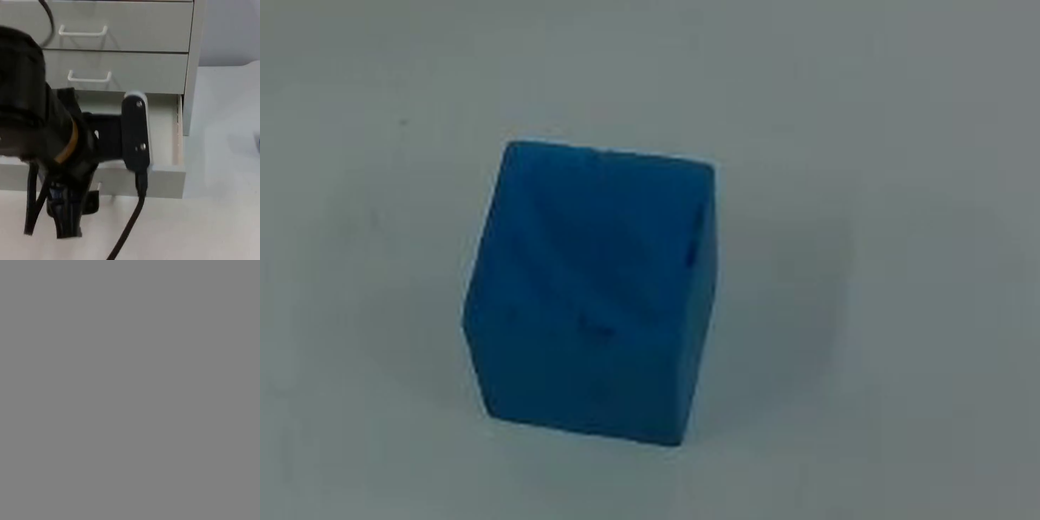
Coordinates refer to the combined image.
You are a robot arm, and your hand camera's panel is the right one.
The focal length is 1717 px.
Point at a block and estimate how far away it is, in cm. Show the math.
Pixel: (594, 292)
Endpoints: (570, 430), (612, 150)
Apparent size = √((612 − 570)² + (430 − 150)²) = 283 px
True size ≈ 6.8 cm
Distance = focal length × true size / apparent size = 1717 × 6.8 / 283 = 41.3 cm
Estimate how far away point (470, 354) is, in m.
0.399
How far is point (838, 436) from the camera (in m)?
0.418
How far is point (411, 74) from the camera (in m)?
0.474
